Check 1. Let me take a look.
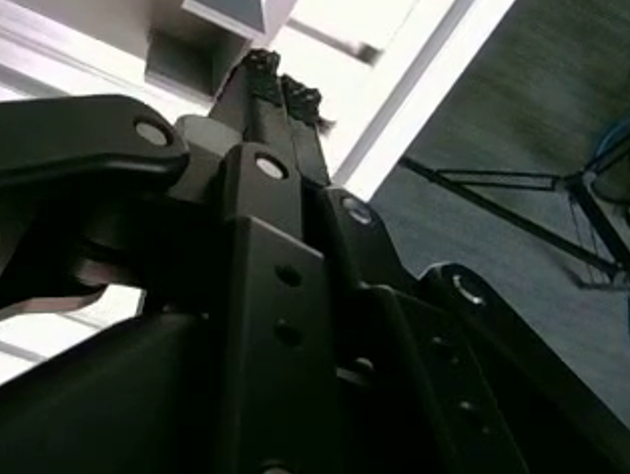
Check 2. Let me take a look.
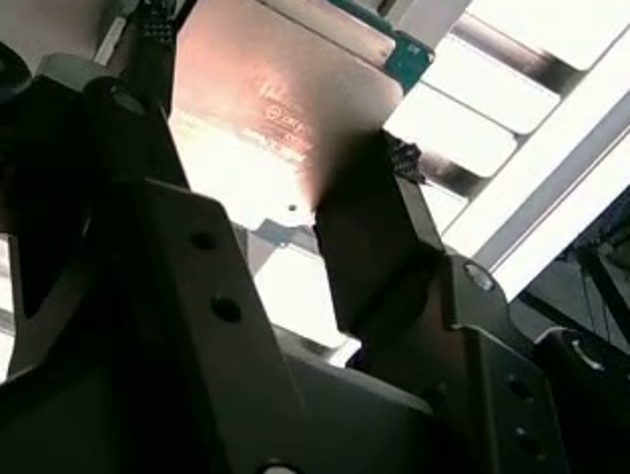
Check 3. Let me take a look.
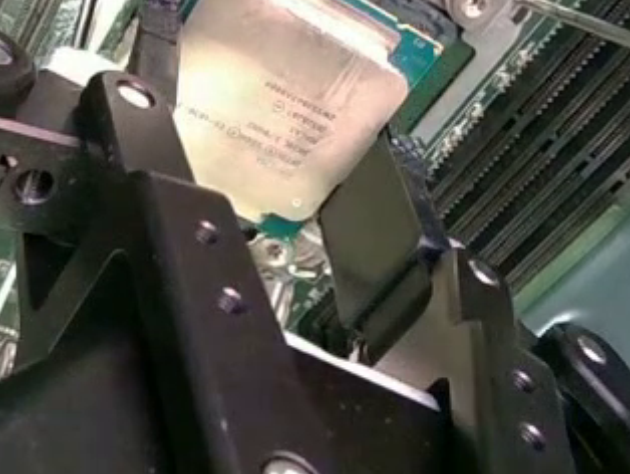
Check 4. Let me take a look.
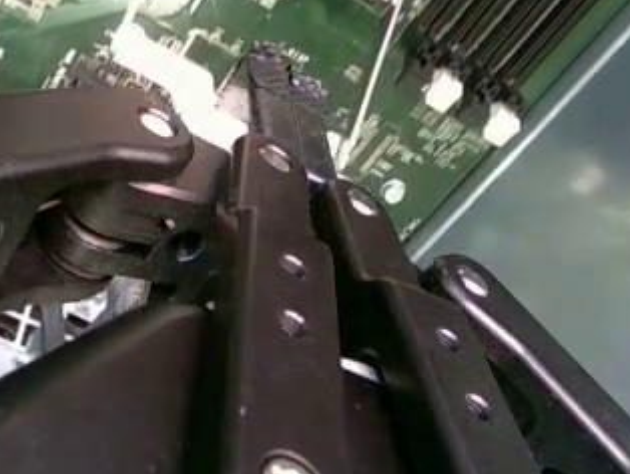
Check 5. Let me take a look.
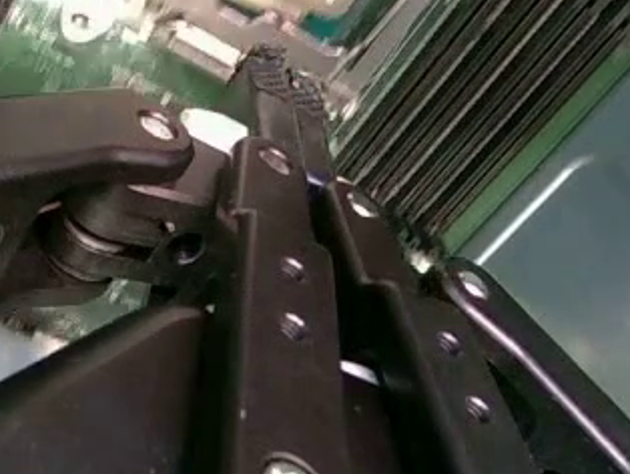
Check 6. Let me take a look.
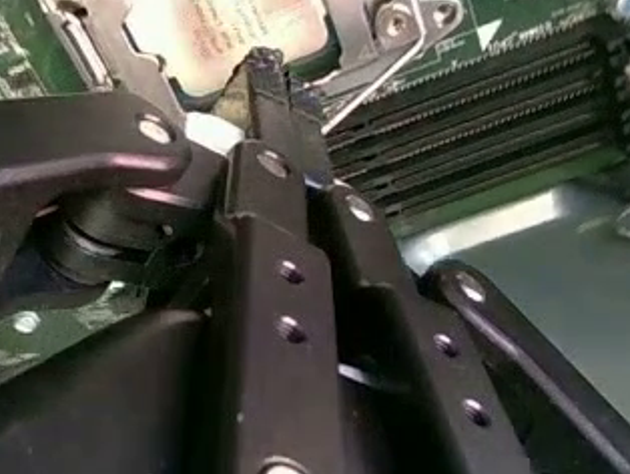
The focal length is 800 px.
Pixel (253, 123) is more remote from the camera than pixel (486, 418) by 5.0 centimetres.
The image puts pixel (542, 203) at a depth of 23.4 centimetres.
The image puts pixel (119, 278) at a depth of 11.3 centimetres.
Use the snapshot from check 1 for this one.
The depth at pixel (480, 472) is 8.1 centimetres.
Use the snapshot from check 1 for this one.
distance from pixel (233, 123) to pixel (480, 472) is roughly 8.6 centimetres
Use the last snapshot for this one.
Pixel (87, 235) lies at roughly 11.0 centimetres from the camera.
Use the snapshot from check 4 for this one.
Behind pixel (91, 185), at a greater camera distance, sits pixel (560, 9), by 11.8 centimetres.
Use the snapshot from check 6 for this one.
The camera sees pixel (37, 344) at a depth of 24.9 centimetres.
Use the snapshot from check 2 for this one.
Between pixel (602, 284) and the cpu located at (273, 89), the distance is 110.4 centimetres.
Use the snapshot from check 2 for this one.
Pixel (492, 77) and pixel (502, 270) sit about 6.9 centimetres from each other.
